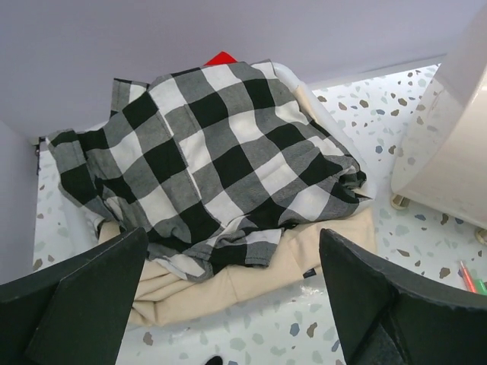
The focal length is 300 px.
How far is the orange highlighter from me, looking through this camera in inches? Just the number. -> 15.5
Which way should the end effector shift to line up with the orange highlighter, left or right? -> right
